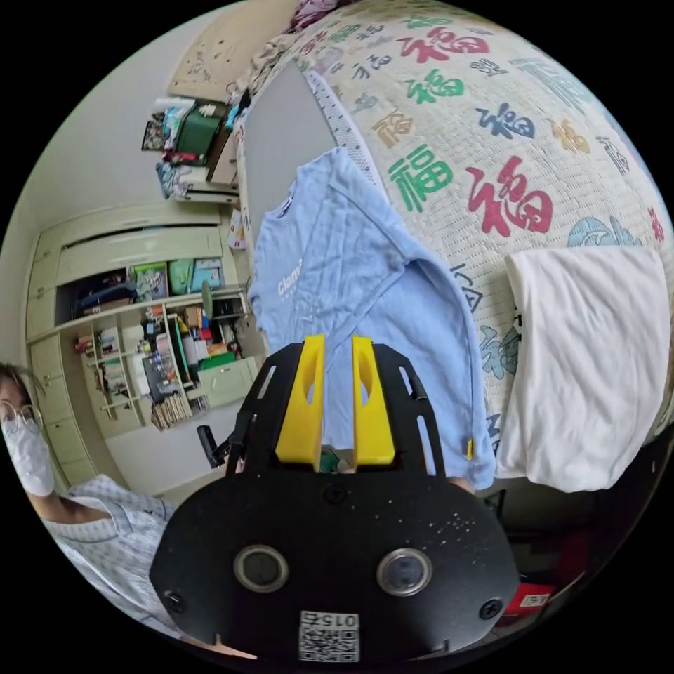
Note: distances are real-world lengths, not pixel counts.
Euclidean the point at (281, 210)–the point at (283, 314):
285 mm
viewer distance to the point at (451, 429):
263 mm
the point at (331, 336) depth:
400 mm
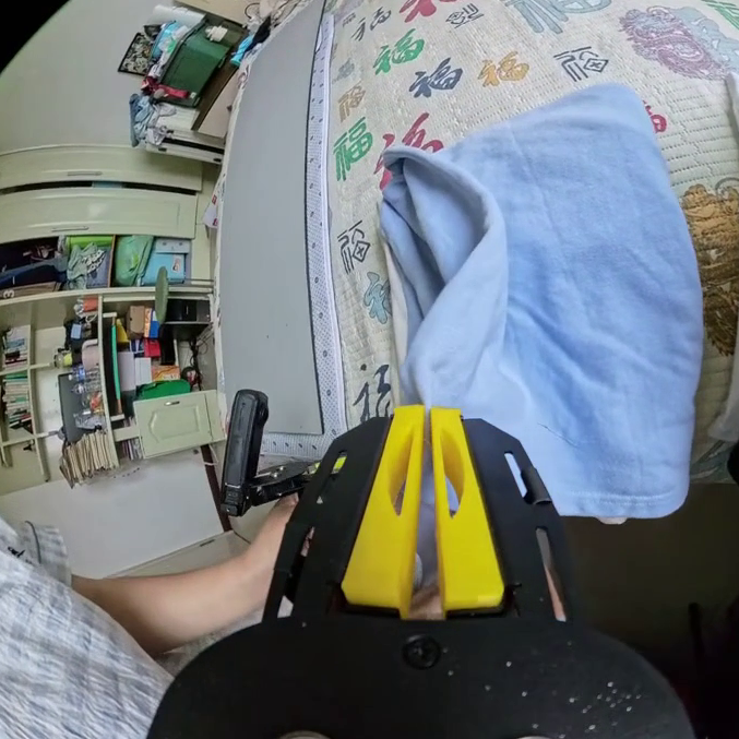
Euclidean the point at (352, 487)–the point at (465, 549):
36 mm
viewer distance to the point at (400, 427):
106 mm
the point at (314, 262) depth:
490 mm
